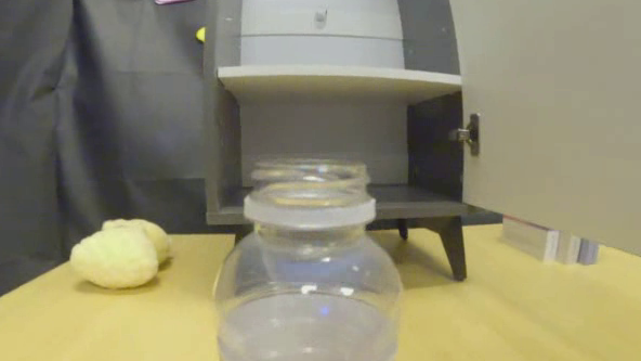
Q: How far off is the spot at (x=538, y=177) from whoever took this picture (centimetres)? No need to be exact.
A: 33
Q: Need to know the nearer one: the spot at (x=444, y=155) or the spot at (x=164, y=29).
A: spot at (x=444, y=155)
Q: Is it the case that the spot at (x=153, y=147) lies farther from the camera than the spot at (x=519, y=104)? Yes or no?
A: Yes.
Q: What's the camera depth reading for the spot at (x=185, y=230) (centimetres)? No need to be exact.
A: 101
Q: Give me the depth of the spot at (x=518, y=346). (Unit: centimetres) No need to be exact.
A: 31
